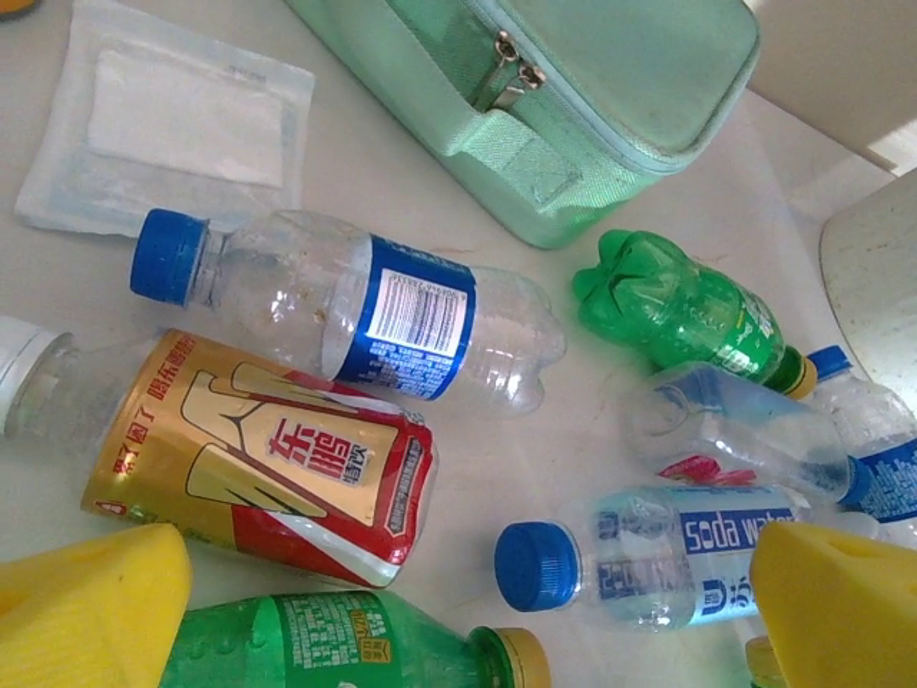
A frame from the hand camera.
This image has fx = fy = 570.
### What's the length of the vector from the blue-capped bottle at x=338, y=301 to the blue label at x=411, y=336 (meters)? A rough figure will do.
approximately 0.03 meters

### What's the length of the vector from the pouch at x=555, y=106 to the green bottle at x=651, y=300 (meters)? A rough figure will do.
approximately 0.10 meters

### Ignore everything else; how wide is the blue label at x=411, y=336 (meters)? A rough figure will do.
approximately 0.04 meters

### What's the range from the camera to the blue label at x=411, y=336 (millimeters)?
approximately 196 millimeters

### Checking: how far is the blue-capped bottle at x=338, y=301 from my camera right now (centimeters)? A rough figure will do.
approximately 19 centimeters

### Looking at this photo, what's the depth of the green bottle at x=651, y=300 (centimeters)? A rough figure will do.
approximately 28 centimeters

